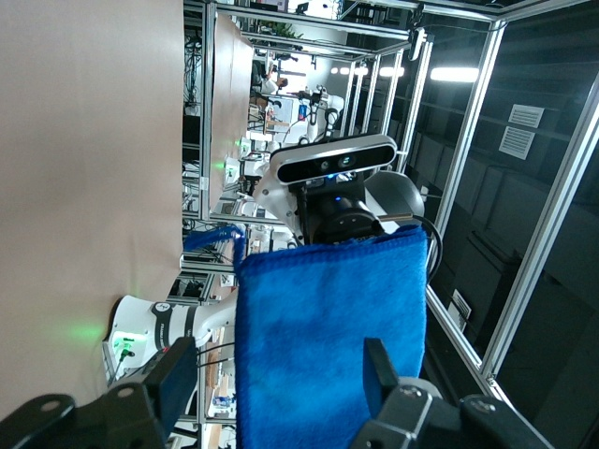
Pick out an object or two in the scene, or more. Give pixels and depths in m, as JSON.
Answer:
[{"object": "towel", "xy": [328, 319], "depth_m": 0.209}]

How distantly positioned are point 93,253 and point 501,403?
0.88 m

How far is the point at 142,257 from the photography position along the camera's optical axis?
1.13 m

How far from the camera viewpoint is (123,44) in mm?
855

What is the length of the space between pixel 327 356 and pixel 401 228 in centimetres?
9.0

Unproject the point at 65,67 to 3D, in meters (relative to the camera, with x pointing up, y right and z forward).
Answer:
(0.285, -0.420, 0.636)

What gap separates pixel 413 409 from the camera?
103 millimetres

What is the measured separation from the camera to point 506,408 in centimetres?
10.3

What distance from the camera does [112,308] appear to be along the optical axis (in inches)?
36.85

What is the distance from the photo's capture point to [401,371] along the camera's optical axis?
0.23 m

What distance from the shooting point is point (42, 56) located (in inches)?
22.74

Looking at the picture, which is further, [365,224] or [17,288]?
[17,288]

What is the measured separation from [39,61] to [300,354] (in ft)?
2.12

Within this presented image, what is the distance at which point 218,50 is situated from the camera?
2091 mm

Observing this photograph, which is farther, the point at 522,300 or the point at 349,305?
the point at 522,300

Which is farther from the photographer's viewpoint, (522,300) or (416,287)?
(522,300)

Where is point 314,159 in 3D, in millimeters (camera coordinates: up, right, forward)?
(60, 10, 315)

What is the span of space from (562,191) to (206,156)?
1770 millimetres
